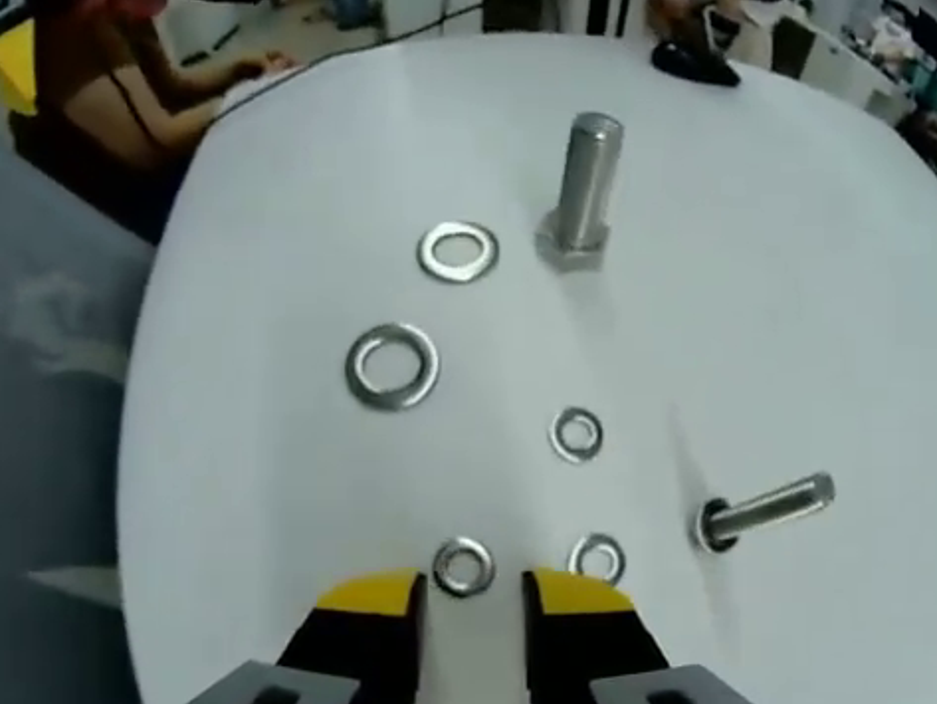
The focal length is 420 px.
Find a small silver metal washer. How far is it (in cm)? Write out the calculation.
Pixel: (385, 399)
Opposite edges: (345, 366), (438, 366)
Size in pixels = 438 - 345 = 93 px
Actual size ≈ 3.6 cm
Distance from the camera = focal length × actual size / size in pixels = 420 × 3.6 / 93 = 16.3 cm
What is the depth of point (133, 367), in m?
0.164
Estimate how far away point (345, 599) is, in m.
0.083
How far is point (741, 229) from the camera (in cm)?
18.6
